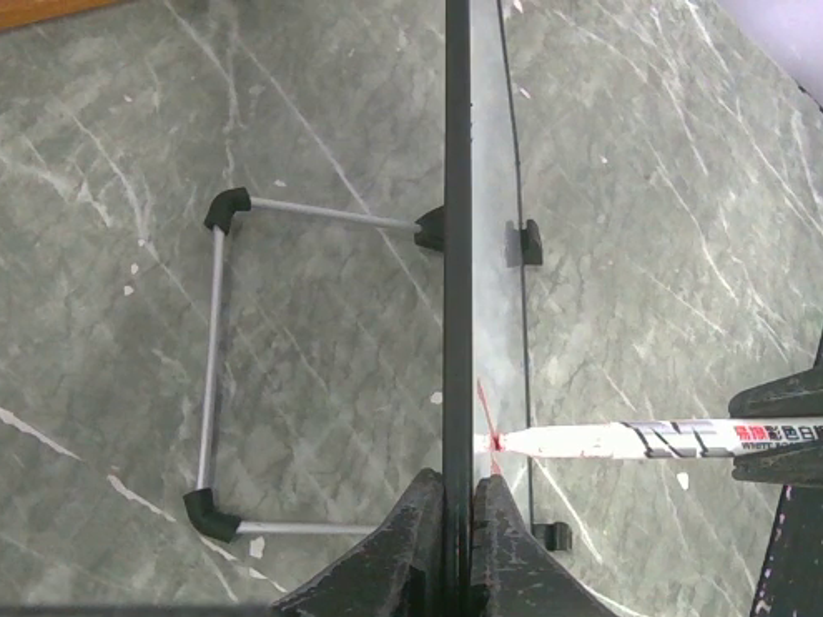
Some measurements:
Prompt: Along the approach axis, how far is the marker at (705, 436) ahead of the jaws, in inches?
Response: around 1 in

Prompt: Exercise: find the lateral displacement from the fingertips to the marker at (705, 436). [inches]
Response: right: 2 in

